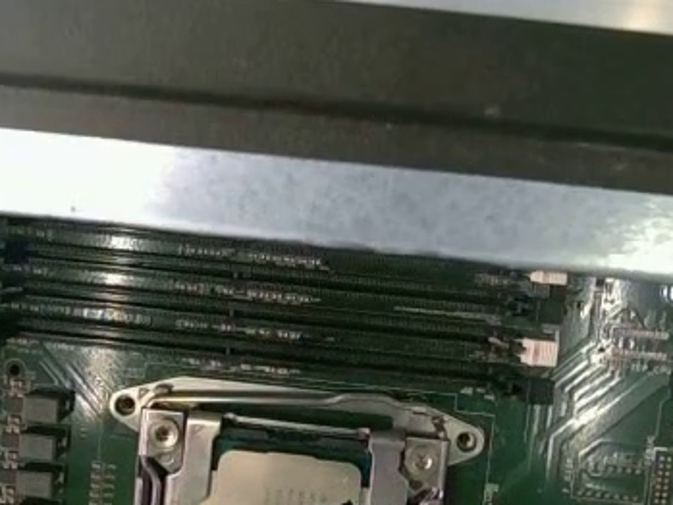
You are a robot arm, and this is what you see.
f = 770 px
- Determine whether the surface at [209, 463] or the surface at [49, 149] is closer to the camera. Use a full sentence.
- The nearer to the camera, of the surface at [209, 463] and the surface at [49, 149], is the surface at [49, 149].
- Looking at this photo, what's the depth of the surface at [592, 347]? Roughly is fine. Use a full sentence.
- The image puts the surface at [592, 347] at a depth of 212 mm.
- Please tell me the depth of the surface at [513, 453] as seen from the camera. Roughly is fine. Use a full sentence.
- The range from the camera to the surface at [513, 453] is 214 mm.
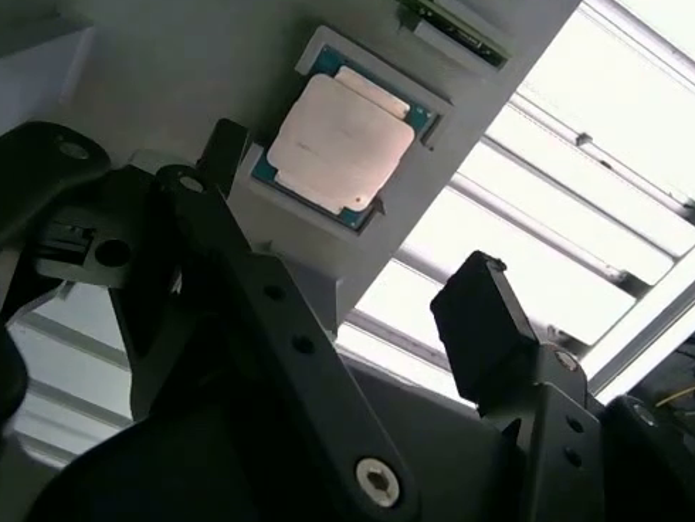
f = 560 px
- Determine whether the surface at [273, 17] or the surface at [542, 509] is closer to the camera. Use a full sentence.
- The nearer to the camera, of the surface at [273, 17] and the surface at [542, 509], is the surface at [542, 509].
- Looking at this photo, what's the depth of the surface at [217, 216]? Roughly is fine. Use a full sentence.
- The image puts the surface at [217, 216] at a depth of 102 mm.
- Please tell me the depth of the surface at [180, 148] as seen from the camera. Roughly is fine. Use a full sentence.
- The range from the camera to the surface at [180, 148] is 212 mm.
